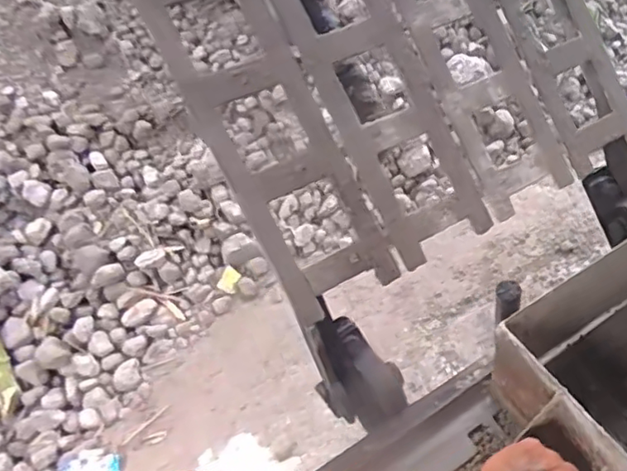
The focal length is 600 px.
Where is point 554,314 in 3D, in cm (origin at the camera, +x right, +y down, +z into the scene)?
(25.5, 8.4, 59.2)

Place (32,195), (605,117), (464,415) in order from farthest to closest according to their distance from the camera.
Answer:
1. (32,195)
2. (605,117)
3. (464,415)

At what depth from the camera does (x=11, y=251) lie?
2.05m

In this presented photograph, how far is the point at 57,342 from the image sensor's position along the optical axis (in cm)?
193.7

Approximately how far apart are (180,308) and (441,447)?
4.794 feet

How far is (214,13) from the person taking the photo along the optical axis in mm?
2310

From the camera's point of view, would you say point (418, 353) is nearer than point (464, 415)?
No

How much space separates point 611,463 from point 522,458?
77 millimetres

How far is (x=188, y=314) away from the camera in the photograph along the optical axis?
1979 mm

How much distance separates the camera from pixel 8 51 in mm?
2351

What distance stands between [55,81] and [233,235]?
86.0 centimetres

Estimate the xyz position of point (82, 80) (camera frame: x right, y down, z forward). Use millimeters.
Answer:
(-755, -532, 2322)

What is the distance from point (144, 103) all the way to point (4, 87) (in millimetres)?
431

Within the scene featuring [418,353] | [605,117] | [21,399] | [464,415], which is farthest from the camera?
[21,399]

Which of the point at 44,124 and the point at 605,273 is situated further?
the point at 44,124

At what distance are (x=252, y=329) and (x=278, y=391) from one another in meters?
0.26

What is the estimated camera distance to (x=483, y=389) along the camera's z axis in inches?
25.28

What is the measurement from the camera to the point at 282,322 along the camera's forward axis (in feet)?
6.23

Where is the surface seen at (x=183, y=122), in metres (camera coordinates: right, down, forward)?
(-0.419, -0.388, 2.244)

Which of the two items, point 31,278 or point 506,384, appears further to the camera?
point 31,278

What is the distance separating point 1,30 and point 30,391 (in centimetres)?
127.3

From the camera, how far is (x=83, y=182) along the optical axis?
6.999 feet

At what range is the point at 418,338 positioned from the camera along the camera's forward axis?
1.70 m
